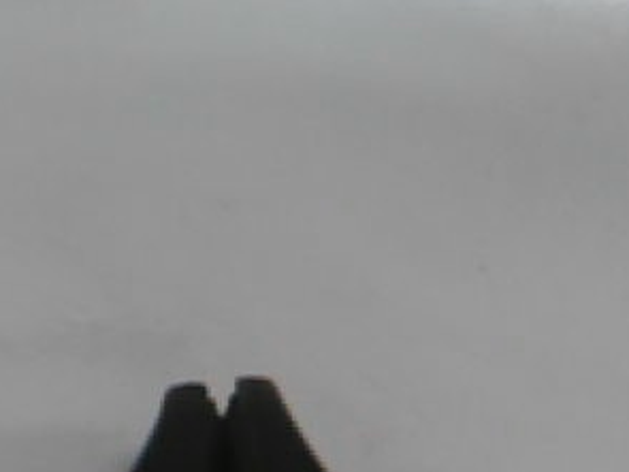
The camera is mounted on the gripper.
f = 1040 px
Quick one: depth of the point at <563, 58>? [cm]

approx. 16.5 cm

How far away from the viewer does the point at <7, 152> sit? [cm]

approx. 15.9 cm

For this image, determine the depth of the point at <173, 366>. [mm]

approx. 156 mm

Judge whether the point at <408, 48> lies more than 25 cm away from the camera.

no

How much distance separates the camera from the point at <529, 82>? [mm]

approx. 165 mm

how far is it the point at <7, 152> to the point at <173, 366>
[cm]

approx. 4.2 cm

